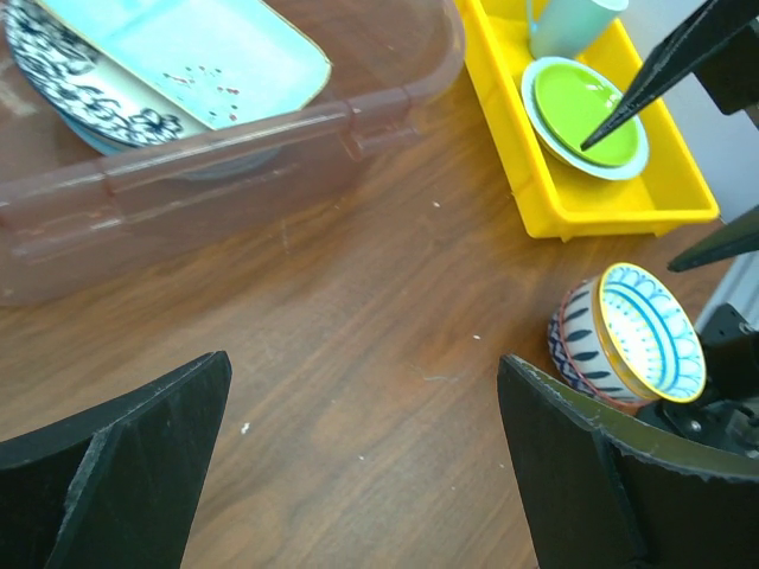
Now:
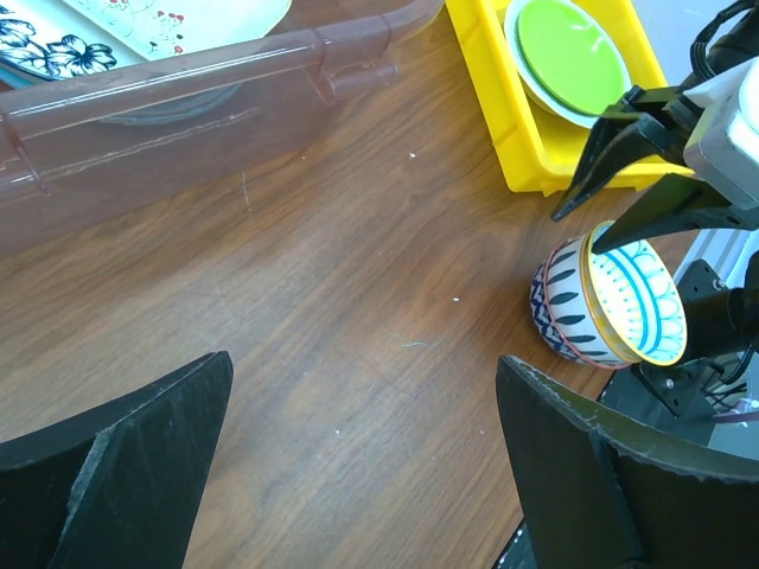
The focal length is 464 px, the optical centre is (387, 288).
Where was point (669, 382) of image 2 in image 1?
[695, 424]
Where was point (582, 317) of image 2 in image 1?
[596, 353]
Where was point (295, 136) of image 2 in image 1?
[330, 188]
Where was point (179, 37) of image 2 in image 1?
[234, 107]
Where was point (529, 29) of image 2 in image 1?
[545, 90]
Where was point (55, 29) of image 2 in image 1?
[135, 104]
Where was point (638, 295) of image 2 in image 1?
[656, 335]
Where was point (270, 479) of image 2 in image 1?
[298, 499]
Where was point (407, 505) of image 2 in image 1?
[427, 533]
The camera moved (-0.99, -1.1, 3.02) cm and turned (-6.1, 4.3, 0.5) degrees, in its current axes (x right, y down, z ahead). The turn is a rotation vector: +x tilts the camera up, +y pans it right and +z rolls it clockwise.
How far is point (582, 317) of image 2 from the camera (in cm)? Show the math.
Same point in image 1: (596, 353)
Lens distortion: small
Corrected for the turn = (596, 353) rotated by (6.1, -4.3, -0.5) degrees = (554, 300)
Parallax in x = 554 - 582 = -28 px
Pixels from centre = 554 - 387 = 167 px
Depth = (focal length * move right - pixels from centre * move ahead) / parallax = (464 * (-0.99) - 167 * 3.02) / (-28) = (-459.36 - 504.34) / (-28) = -963.7 / (-28) = 34.4 cm
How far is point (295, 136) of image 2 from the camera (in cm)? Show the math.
Same point in image 1: (330, 188)
Lens distortion: small
Corrected for the turn = (330, 188) rotated by (6.1, -4.3, -0.5) degrees = (291, 134)
Parallax in x = 291 - 295 = -4 px, too small to triangulate
Depth ≈ 35.9 cm
